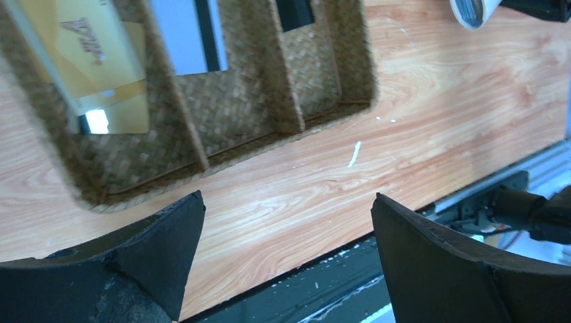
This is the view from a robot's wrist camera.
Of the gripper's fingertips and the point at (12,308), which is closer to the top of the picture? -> The gripper's fingertips are nearer the top of the picture than the point at (12,308).
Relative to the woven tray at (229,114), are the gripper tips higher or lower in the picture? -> In the picture, the gripper tips appear lower than the woven tray at (229,114).
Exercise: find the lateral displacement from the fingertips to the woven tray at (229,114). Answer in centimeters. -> Best guess: 5.7 centimeters to the left.
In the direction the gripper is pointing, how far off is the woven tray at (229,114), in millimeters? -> Close to 127 millimeters.
